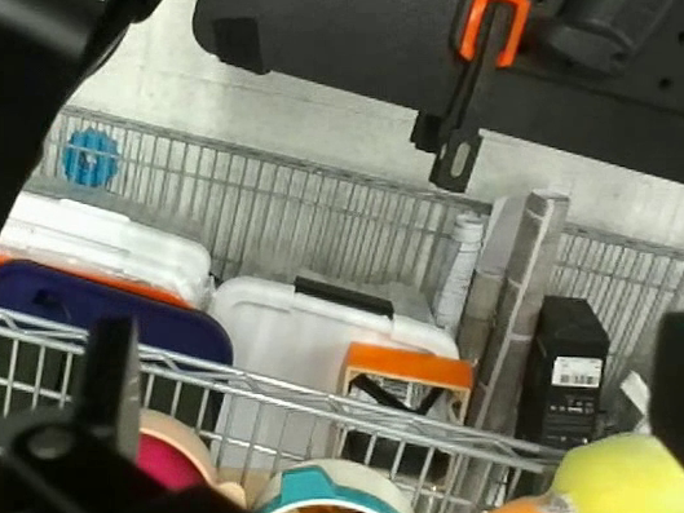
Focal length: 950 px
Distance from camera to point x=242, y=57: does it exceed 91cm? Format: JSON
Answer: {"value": false}
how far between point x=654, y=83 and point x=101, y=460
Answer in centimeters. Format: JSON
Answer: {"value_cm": 48.2}
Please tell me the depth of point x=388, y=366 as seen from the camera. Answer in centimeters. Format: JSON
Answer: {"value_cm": 108.2}
